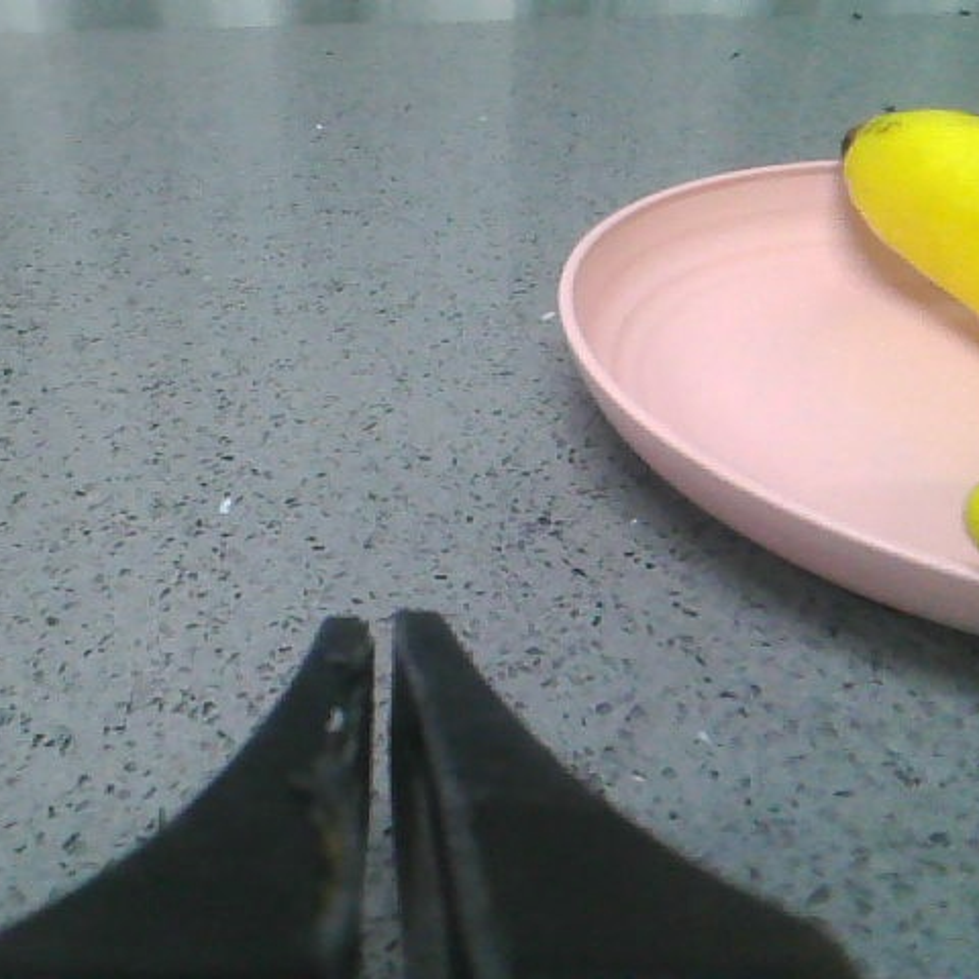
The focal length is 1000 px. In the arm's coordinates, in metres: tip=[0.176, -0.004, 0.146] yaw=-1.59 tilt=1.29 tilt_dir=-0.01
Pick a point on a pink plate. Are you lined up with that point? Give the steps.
Pink plate: at (812, 392)
Going straight down, the gripper lands at: (362, 917)
Gap right in the picture ≈ 0.107 m
Gap up in the picture ≈ 0.134 m
Picture right, in the arm's axes = (cos(yaw), sin(yaw)) = (cos(-1.59), sin(-1.59)) = (-0.019, -1.000)
Picture up, in the arm's axes = (-sin(yaw), cos(yaw)) = (1.000, -0.019)
Move = gap right × picture right + gap up × picture up = 0.107 × (-0.019, -1.000) + 0.134 × (1.000, -0.019) = (0.132, -0.110) m
Goal = tip + move = (0.176, -0.004) + (0.132, -0.110) = (0.308, -0.114) m
Length of the move = √(0.132² + (-0.110)²) = 0.172 m
Lined up (within 0.02 m)? 0.172 ≥ 0.02, so no
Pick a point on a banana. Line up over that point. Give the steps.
Banana: at (935, 174)
Going straight down, the gripper lands at: (362, 917)
Gap right in the picture ≈ 0.140 m
Gap up in the picture ≈ 0.173 m
Picture right, in the arm's axes = (cos(yaw), sin(yaw)) = (cos(-1.59), sin(-1.59)) = (-0.019, -1.000)
Picture up, in the arm's axes = (-sin(yaw), cos(yaw)) = (1.000, -0.019)
Move = gap right × picture right + gap up × picture up = 0.140 × (-0.019, -1.000) + 0.173 × (1.000, -0.019) = (0.170, -0.143) m
Goal = tip + move = (0.176, -0.004) + (0.170, -0.143) = (0.346, -0.147) m
Length of the move = √(0.170² + (-0.143)²) = 0.222 m
Already lined up (within 0.02 m)? 0.222 ≥ 0.02, so no
